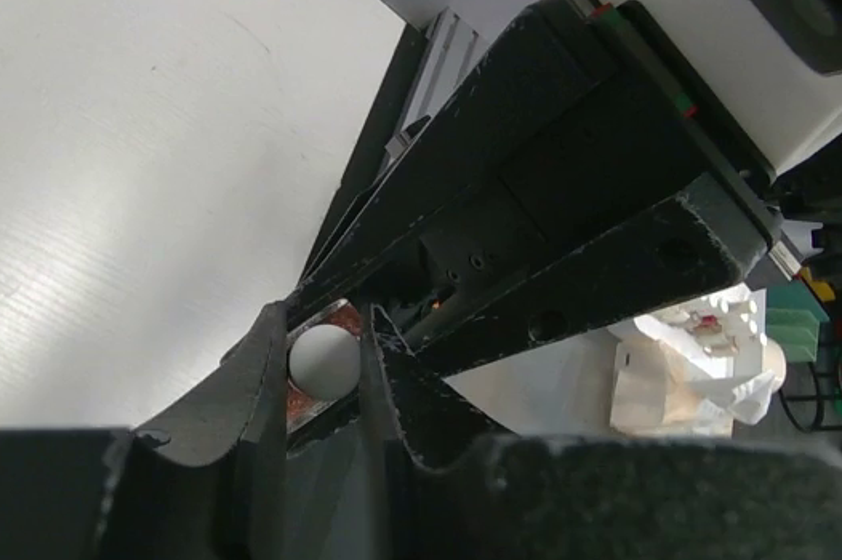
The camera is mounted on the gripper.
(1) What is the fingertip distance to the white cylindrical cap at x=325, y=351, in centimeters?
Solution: Estimated at 2 cm.
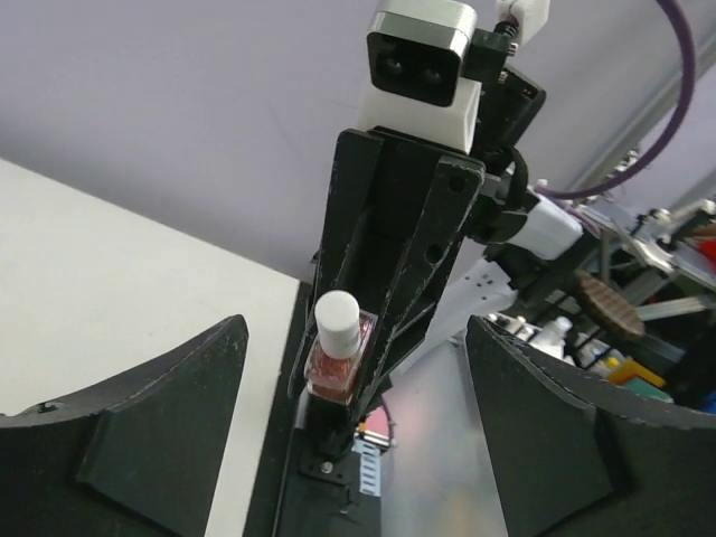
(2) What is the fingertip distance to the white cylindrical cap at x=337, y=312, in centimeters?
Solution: Estimated at 1 cm.
